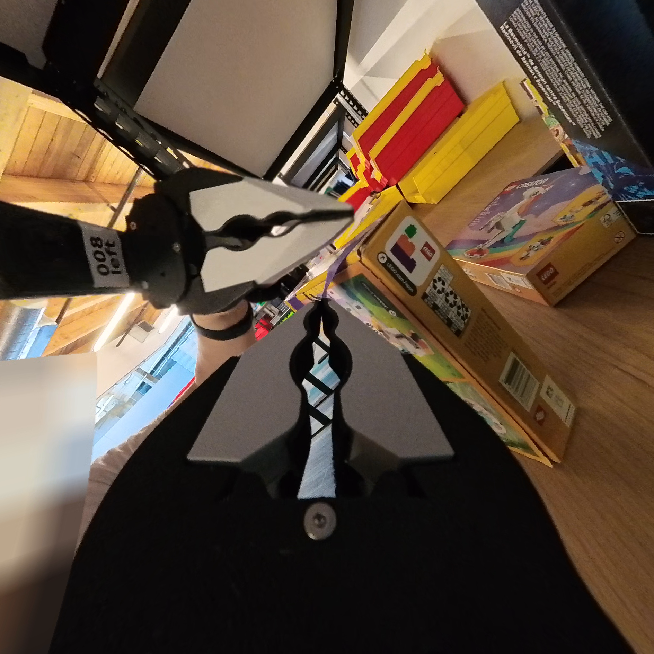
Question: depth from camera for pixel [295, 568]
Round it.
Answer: 4cm

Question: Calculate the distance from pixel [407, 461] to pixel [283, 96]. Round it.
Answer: 130cm

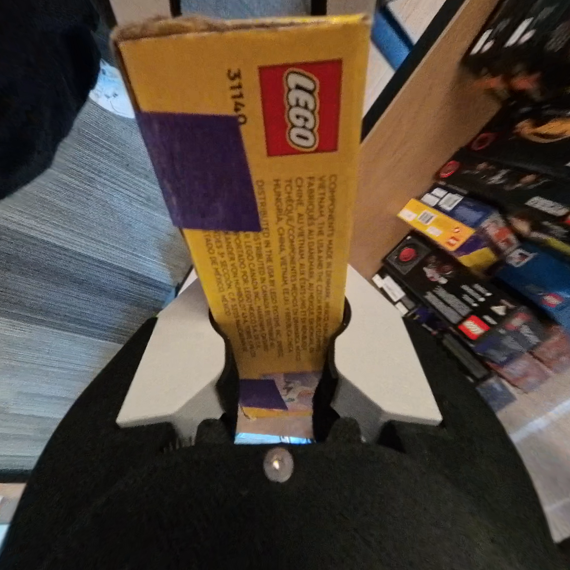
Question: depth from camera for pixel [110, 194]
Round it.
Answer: 97cm

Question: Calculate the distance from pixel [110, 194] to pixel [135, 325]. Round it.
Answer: 67cm

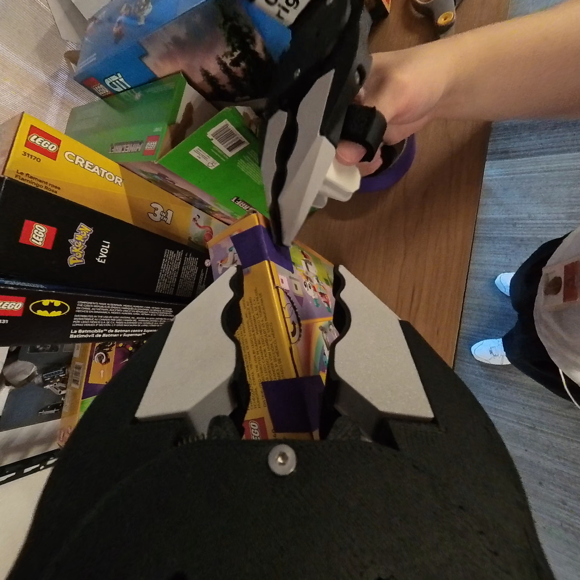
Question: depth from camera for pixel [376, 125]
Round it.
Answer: 15cm

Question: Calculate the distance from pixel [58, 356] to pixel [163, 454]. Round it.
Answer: 41cm

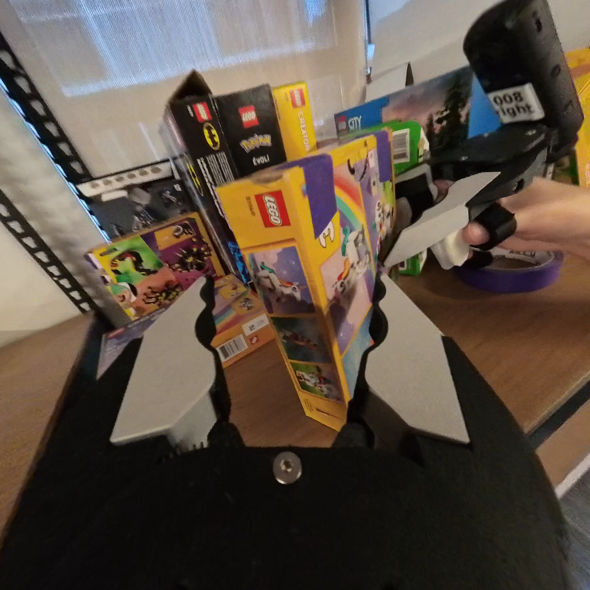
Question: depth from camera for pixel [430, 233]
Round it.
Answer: 18cm

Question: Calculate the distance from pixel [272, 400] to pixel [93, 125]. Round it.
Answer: 57cm

